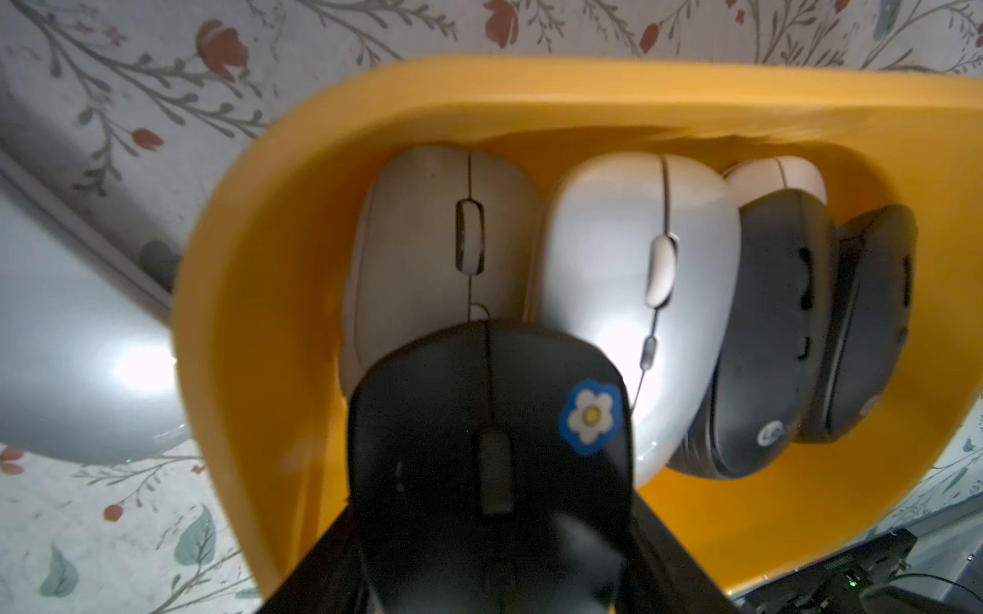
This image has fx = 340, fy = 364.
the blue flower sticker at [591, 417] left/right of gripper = right
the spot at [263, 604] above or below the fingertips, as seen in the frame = below
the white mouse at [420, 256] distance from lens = 3 inches
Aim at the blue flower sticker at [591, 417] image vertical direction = up
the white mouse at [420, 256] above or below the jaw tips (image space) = above
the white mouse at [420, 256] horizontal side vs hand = left
